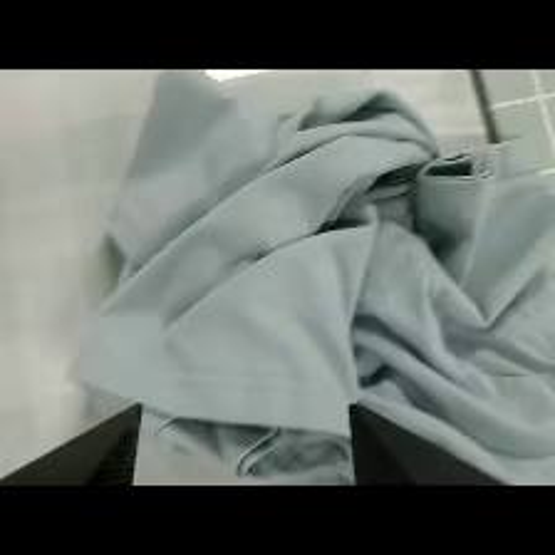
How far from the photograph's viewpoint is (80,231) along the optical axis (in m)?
0.35

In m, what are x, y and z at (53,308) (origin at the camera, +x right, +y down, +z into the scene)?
(-0.111, -0.001, 0.337)

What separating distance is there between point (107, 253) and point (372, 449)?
22.4 cm

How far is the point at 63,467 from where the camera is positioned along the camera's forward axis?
140 mm

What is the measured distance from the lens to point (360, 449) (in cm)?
18.3

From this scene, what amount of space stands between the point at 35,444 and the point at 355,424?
0.21 meters

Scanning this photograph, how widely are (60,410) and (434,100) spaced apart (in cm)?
30.6

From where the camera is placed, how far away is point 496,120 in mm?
372

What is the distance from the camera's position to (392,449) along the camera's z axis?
6.19 inches

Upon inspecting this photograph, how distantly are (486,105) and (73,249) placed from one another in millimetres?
281

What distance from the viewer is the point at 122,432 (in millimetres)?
168

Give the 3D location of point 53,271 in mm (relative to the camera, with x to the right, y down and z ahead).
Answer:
(-112, -23, 341)

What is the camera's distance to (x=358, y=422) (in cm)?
18.4

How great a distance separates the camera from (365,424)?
178mm

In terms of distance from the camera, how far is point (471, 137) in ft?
1.21

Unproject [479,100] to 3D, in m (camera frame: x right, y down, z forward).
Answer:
(0.157, -0.137, 0.375)
